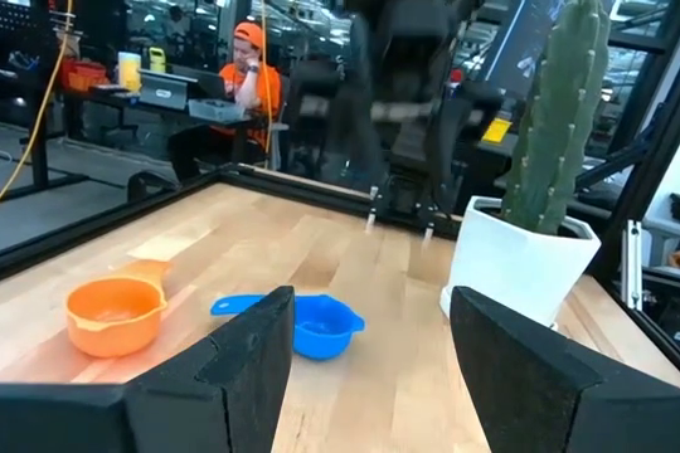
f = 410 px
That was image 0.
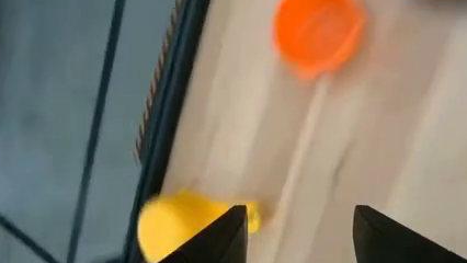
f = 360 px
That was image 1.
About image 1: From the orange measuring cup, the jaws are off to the left as seen in the photo.
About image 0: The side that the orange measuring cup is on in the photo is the left.
